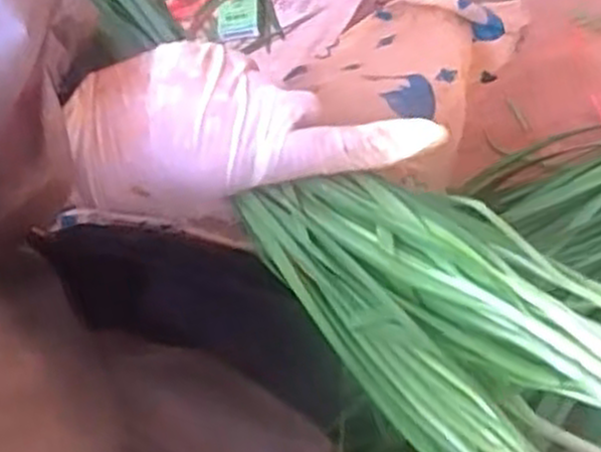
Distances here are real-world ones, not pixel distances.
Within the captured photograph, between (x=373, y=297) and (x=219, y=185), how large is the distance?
82 millimetres

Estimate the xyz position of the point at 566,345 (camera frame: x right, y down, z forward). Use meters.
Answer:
(0.105, 0.046, 0.323)

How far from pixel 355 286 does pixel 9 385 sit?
144 mm

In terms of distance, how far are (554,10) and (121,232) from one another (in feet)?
1.591

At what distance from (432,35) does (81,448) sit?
40.9 cm

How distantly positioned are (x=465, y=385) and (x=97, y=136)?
18.9cm

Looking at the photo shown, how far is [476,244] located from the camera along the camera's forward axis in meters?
0.336

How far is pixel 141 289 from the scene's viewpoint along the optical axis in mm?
470

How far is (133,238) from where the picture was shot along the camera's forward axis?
48.8 cm

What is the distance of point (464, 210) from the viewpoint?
0.356 metres

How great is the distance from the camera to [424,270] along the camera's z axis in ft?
1.110

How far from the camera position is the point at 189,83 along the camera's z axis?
0.350m

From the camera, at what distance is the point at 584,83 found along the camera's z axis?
2.369ft

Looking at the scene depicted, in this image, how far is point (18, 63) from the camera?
12.25 inches

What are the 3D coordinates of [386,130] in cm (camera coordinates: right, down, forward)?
(3.7, -4.2, 35.1)

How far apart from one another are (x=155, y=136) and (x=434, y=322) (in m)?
0.143

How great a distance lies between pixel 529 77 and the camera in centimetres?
72.1

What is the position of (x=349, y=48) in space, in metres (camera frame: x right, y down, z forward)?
(0.038, -0.139, 0.622)
